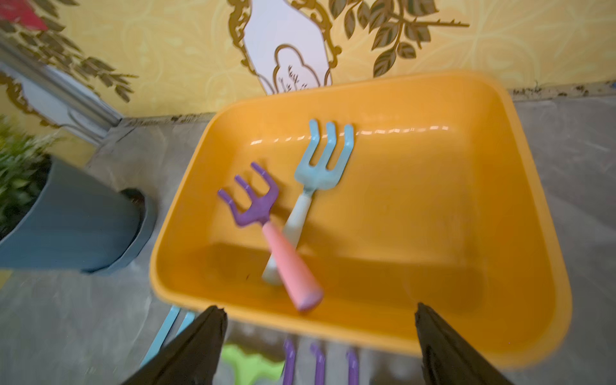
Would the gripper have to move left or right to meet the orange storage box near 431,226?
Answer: right
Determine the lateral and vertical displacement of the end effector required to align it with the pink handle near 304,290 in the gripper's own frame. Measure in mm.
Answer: left by 7 millimeters and down by 60 millimeters
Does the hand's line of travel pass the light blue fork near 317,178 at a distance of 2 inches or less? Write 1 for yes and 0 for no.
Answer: 1
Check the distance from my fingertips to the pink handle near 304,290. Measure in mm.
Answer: 89 millimeters
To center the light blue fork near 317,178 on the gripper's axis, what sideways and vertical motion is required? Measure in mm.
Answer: right by 6 millimeters and down by 23 millimeters
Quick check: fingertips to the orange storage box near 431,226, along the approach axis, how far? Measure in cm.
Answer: 13.2 centimeters
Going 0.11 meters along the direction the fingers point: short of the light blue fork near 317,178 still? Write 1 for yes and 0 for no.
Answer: 1
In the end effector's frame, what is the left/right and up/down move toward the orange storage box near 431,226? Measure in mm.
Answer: right by 126 millimeters and down by 45 millimeters
